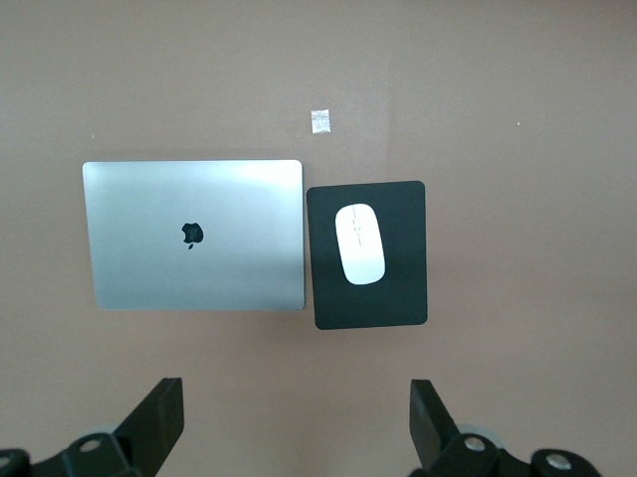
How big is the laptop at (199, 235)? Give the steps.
Real size: about 30.1 cm
Endpoints: (88, 237), (302, 234)
Size in the image = sqrt((302 - 88)^2 + (237 - 234)^2) = 214 px
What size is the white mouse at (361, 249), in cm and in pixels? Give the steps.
Real size: about 11.4 cm
Endpoints: (352, 204), (368, 283)
Size in the image = sqrt((368 - 352)^2 + (283 - 204)^2) = 81 px
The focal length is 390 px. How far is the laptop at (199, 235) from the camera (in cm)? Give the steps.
Distance = focal length * real size / size in the image = 390 * 30.1 / 214 = 54.9 cm
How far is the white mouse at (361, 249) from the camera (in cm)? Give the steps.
Distance = focal length * real size / size in the image = 390 * 11.4 / 81 = 54.9 cm
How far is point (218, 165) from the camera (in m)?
0.513
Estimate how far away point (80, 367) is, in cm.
58.7
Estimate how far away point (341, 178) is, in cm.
52.4
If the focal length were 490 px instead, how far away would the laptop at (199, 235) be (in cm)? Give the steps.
Distance = focal length * real size / size in the image = 490 * 30.1 / 214 = 68.9 cm
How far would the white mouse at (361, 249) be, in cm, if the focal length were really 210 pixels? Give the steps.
Distance = focal length * real size / size in the image = 210 * 11.4 / 81 = 29.6 cm
